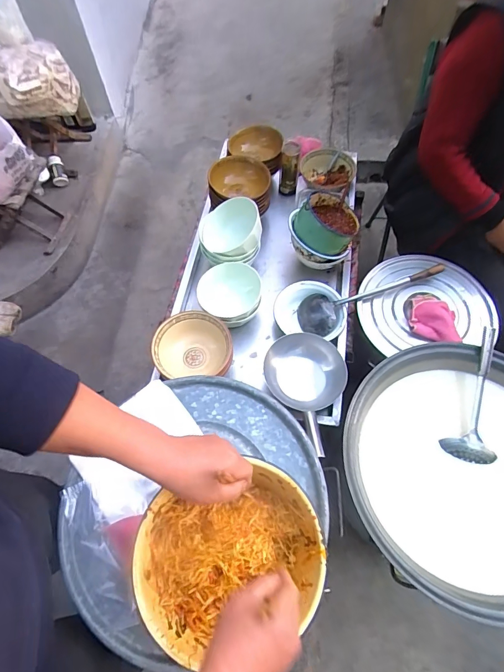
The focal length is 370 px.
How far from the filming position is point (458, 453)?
78.1 cm

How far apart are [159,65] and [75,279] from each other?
53.90 inches

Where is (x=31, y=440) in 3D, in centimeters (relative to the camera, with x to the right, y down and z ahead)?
(-21.2, 10.1, 35.2)

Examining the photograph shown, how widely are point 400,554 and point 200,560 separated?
41.3 cm

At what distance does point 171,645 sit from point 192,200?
164.1cm

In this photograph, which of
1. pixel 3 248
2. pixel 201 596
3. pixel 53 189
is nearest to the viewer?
pixel 201 596

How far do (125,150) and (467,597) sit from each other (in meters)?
2.05

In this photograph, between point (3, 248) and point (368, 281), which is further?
point (3, 248)

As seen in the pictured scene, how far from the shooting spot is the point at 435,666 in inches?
39.80

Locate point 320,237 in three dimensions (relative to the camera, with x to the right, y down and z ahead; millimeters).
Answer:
(183, -263, 980)

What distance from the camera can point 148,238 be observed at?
5.508ft

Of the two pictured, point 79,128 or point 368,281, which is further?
point 79,128

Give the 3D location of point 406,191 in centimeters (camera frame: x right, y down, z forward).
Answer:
(44.6, -41.8, 105.8)

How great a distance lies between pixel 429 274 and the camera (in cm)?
99.2

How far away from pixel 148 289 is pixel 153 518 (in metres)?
1.15

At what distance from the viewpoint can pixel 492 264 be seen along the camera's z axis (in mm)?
998

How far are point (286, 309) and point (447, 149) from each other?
1.839 ft

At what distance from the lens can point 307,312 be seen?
1024mm

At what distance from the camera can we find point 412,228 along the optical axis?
1.05 m

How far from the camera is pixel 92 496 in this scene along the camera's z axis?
599mm

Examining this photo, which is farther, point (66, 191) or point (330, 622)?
point (66, 191)

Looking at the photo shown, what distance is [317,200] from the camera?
40.90 inches

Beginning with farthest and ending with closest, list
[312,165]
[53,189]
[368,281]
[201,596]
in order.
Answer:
[53,189] → [312,165] → [368,281] → [201,596]
